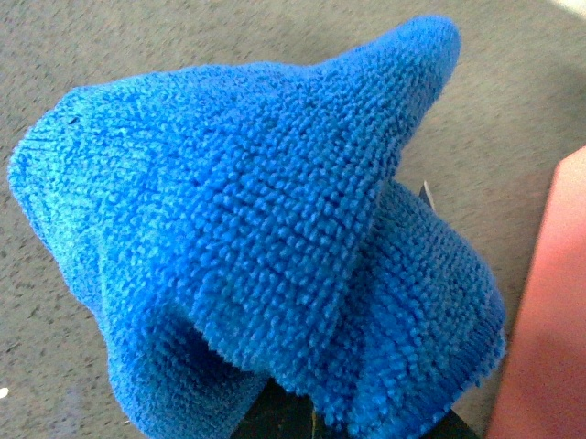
Prompt: camera to pixel (174, 175) distance pls
In millimetres, please. Return JSON.
Response: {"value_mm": 65}

Prompt: In this picture, how far from the camera is the towel @ (266, 248) in millimetres? Return JSON.
Response: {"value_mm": 59}

Prompt: Of pixel (21, 356) and pixel (136, 298), which lies nearer to the camera? Return JSON.
Response: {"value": "pixel (136, 298)"}

